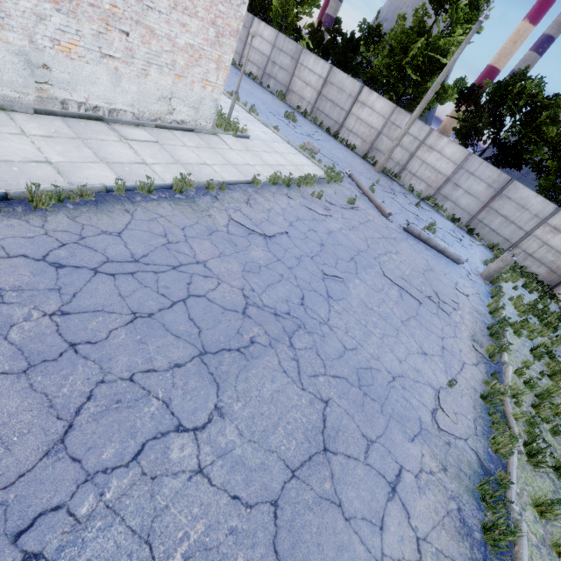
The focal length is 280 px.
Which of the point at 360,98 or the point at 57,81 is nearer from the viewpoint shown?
the point at 57,81

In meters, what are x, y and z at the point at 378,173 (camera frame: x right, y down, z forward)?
(6.79, -7.46, 19.48)

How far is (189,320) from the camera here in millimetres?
4363

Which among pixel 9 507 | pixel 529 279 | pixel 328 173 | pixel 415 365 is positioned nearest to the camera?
pixel 9 507

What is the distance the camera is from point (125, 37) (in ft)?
22.3

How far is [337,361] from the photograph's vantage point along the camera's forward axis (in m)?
5.14

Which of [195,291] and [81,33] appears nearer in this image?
[195,291]

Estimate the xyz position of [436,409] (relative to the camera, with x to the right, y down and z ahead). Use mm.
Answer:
(2994, 2488, 5398)

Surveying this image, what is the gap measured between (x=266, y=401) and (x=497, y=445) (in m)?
4.69

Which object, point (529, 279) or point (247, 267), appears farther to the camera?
point (529, 279)

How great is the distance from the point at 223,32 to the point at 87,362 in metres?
9.84

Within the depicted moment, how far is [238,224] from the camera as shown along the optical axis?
6918 mm

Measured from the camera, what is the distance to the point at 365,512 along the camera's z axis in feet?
11.6

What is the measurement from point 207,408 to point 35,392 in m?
1.80

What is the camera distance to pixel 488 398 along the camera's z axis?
20.2ft

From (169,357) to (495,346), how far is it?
27.7ft

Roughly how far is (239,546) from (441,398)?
4.55 meters

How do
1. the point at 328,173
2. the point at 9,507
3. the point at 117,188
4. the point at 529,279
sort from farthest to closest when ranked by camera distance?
the point at 529,279 → the point at 328,173 → the point at 117,188 → the point at 9,507

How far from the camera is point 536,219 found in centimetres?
1686

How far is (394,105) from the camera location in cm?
1920

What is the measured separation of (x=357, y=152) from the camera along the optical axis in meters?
21.0

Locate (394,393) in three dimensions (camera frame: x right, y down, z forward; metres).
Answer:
(2.13, 2.10, 5.22)

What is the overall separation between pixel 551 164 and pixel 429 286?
54.8ft
